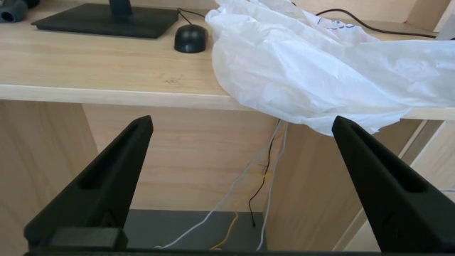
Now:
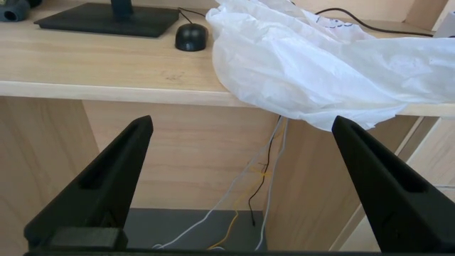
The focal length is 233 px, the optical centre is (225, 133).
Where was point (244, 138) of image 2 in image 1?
[245, 139]
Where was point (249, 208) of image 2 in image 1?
[250, 210]
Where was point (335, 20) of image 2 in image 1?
[337, 22]
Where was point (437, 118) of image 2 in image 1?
[441, 122]
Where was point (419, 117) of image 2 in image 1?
[423, 121]
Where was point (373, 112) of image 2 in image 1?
[378, 117]
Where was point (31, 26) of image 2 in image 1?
[29, 27]
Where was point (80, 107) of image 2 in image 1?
[80, 110]
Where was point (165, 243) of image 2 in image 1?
[165, 245]
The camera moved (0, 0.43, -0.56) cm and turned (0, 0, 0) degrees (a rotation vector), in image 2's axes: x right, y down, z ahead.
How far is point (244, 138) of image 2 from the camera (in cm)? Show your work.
In image 1: (245, 139)
Lens distortion: small
Without the rotation = (245, 139) rotated by (0, 0, 0) degrees = (245, 139)
Parallax in x = 245 - 244 = 1 px, too small to triangulate
Depth by eye ≈ 88.5 cm
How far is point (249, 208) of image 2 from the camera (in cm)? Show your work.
In image 1: (250, 210)
Lens distortion: small
Without the rotation = (250, 210) rotated by (0, 0, 0) degrees = (250, 210)
Parallax in y = 210 - 208 = 2 px, too small to triangulate
Depth by eye ≈ 110.4 cm
